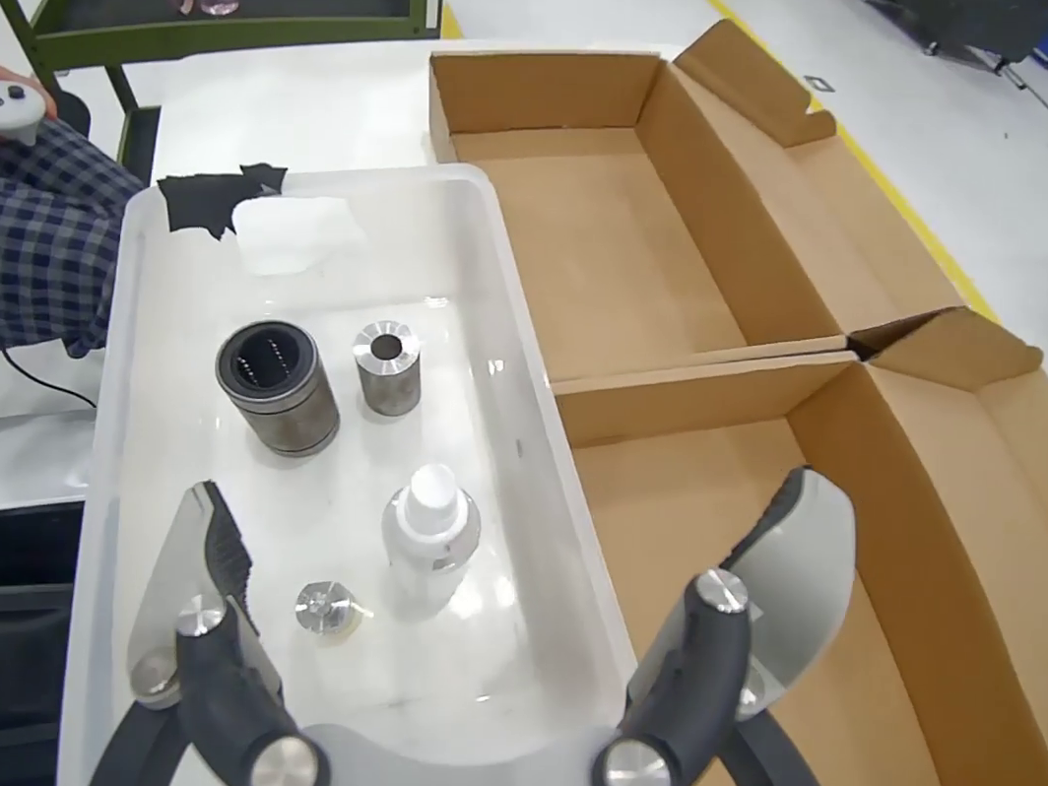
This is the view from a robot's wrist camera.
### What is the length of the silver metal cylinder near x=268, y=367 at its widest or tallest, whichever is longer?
79 mm.

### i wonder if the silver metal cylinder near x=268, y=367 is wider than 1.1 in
Yes.

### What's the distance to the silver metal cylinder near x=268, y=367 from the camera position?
269 mm.

